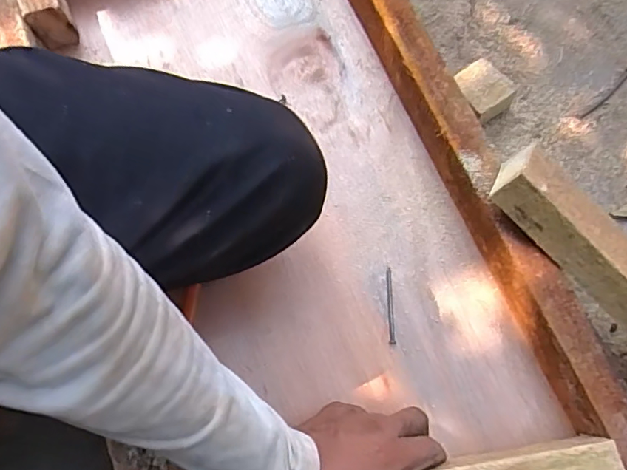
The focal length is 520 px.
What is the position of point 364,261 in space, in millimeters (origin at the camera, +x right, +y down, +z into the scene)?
(50, 26, 506)

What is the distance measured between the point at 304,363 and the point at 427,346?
0.384 feet

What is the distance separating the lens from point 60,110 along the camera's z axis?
0.310 metres

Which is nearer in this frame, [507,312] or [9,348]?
[9,348]

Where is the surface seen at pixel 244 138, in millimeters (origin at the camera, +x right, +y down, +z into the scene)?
(-44, -61, 326)

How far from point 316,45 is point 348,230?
21.6 centimetres

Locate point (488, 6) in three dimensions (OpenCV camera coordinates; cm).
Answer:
(22.1, -29.0, 65.2)

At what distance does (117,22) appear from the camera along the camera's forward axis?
1.904 feet

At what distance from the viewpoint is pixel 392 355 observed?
484 mm

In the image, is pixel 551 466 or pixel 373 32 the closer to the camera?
pixel 551 466

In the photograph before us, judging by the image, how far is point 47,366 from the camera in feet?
0.823

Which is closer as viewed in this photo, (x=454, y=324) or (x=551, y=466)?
(x=551, y=466)

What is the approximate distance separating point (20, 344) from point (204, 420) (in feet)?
0.389

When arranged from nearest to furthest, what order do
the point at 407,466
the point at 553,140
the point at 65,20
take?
the point at 407,466 < the point at 65,20 < the point at 553,140

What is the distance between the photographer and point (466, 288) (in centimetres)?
50.1

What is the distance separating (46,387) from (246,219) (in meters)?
0.148

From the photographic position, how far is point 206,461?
335mm

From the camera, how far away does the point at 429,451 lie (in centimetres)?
40.2

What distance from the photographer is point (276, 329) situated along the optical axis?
19.44 inches

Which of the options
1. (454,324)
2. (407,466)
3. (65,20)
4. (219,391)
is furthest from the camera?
(65,20)

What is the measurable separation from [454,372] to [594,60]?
0.436 meters

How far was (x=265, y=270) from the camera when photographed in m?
0.508

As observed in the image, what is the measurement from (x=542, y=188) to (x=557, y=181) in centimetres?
2.7
